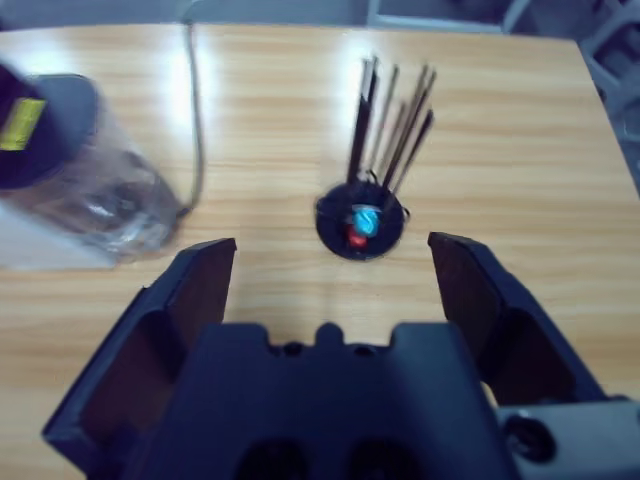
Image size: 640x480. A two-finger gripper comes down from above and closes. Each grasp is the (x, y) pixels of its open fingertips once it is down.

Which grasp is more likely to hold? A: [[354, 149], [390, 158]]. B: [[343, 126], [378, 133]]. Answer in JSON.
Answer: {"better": "B", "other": "slips"}

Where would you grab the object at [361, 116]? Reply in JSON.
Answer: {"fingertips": [[342, 114], [383, 120]]}

